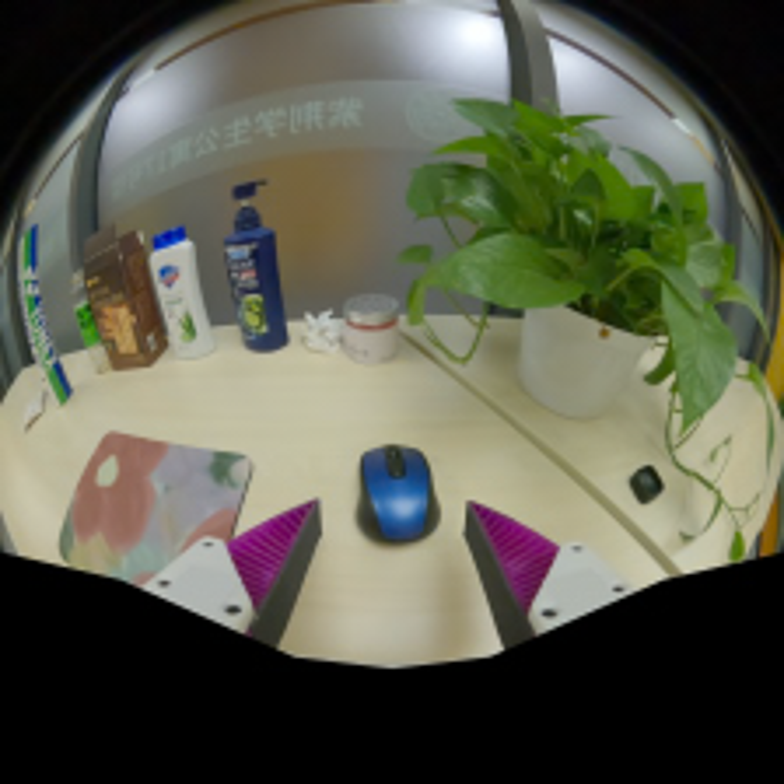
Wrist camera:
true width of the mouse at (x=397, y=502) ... 5 cm
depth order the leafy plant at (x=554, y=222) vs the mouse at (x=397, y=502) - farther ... the leafy plant
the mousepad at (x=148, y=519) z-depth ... 19 cm
